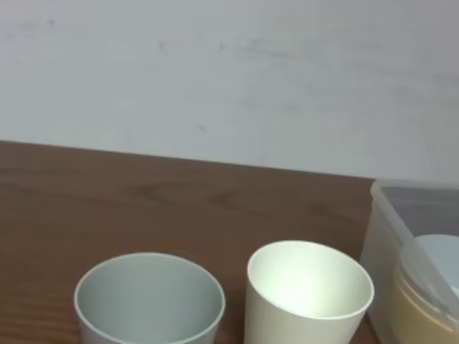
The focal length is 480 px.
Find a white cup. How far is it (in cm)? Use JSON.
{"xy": [309, 289], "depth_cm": 32.2}
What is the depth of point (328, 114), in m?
0.575
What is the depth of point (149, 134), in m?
0.583
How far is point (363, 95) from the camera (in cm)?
56.4
